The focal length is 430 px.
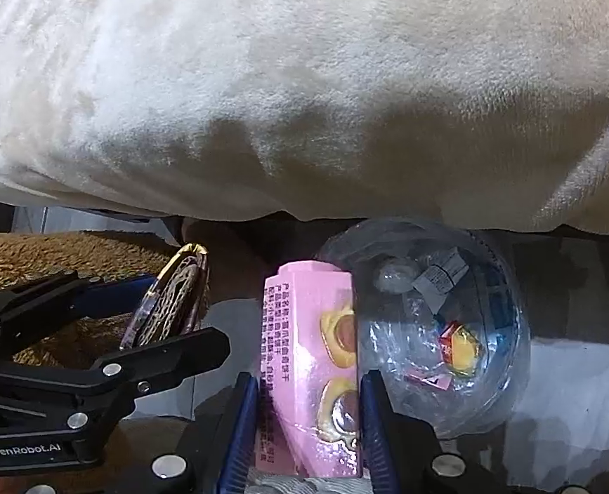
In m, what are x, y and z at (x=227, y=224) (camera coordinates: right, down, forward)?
(-0.108, -0.032, 0.603)

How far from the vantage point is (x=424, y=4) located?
0.412 feet

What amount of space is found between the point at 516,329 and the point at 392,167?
26.5 centimetres

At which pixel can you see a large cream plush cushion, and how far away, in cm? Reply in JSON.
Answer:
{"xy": [416, 26], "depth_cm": 13.0}

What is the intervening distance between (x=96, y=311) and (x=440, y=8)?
20.7 cm

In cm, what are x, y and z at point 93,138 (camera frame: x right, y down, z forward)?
(-12.5, -6.7, 23.0)

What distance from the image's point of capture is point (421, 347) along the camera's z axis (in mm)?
541

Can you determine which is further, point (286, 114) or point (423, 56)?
point (286, 114)

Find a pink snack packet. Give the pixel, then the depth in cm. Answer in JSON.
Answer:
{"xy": [311, 377], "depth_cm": 11.1}

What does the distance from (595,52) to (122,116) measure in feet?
0.71

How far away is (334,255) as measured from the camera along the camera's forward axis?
476 millimetres

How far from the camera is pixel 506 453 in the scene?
47.5cm

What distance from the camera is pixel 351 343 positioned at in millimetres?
119

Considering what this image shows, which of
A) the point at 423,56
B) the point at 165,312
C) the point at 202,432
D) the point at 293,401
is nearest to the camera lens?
the point at 202,432

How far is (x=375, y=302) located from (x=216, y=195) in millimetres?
349

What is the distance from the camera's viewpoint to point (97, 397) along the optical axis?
129 mm

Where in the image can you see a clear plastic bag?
[436, 335]

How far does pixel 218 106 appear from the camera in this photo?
0.596 feet

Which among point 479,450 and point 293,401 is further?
point 479,450

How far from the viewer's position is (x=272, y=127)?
0.18m
